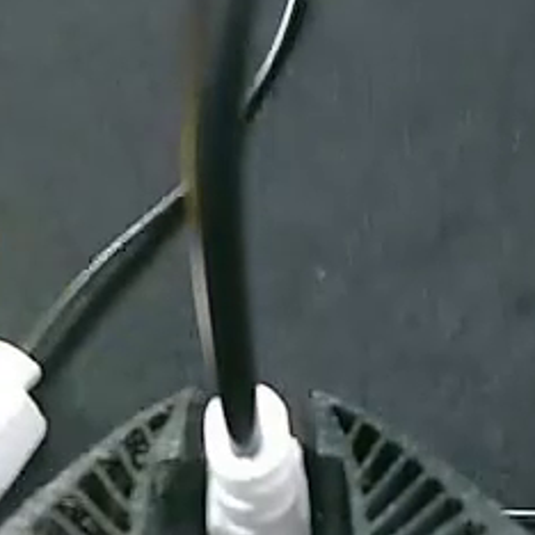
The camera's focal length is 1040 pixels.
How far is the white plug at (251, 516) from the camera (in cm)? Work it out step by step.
True size ≈ 1.2 cm
Edge pixels: (206, 516), (309, 516)
Apparent size = 309 - 206 = 103 px
Depth = focal length * true size / apparent size = 1040 * 1.2 / 103 = 12.1 cm
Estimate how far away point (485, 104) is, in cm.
25.6
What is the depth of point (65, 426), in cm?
21.8
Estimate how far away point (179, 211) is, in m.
0.247
